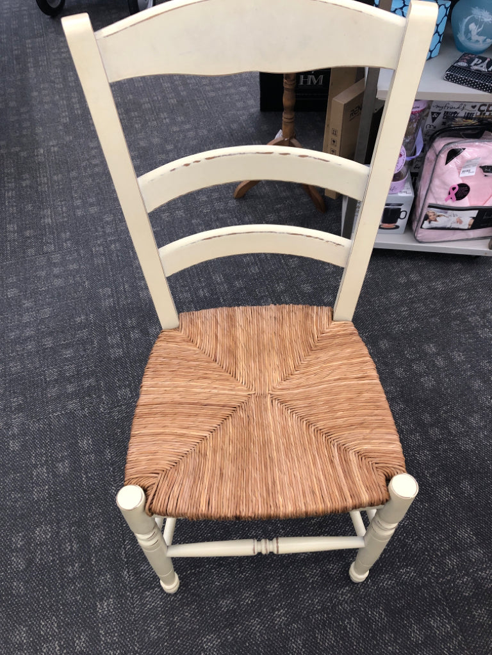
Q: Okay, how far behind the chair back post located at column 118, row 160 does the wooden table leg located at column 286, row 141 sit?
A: roughly 97 centimetres
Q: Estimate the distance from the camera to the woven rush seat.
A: roughly 107 centimetres
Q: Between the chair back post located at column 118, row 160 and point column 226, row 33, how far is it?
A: roughly 25 centimetres
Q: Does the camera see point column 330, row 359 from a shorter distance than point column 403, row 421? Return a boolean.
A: true
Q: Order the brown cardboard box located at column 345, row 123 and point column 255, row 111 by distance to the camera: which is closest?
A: the brown cardboard box located at column 345, row 123
